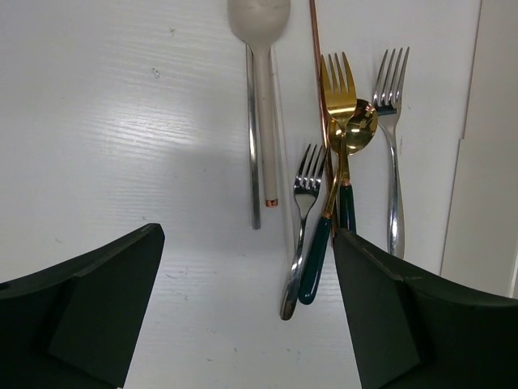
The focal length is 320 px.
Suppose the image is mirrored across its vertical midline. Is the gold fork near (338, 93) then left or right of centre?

left

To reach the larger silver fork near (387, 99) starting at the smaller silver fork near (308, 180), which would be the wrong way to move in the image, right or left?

left

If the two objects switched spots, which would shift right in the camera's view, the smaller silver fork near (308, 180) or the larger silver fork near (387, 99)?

the smaller silver fork

